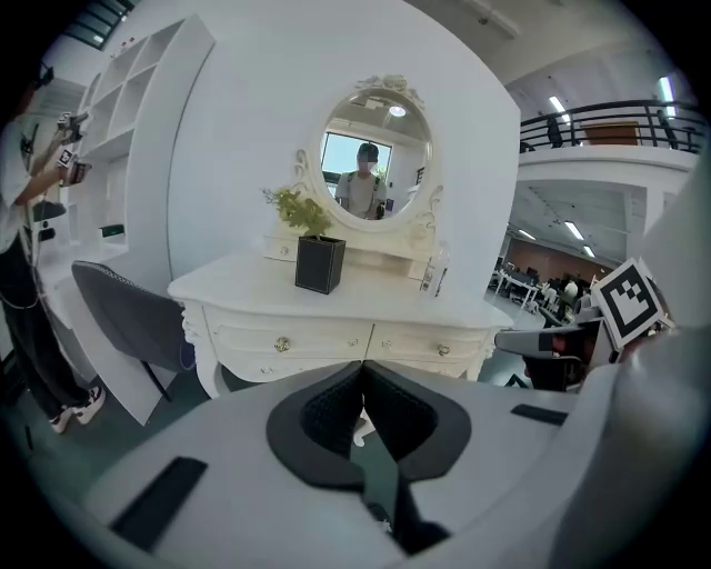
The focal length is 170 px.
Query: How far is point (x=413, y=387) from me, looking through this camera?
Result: 0.070m
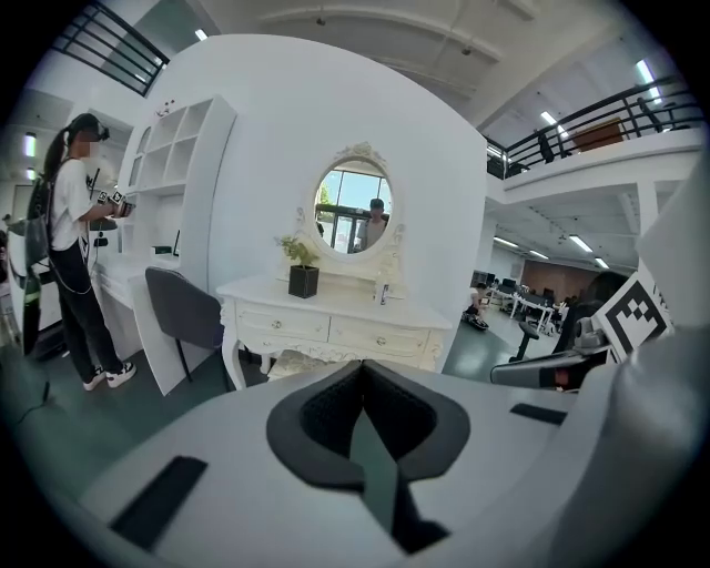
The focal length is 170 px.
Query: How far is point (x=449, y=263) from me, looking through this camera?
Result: 0.995m
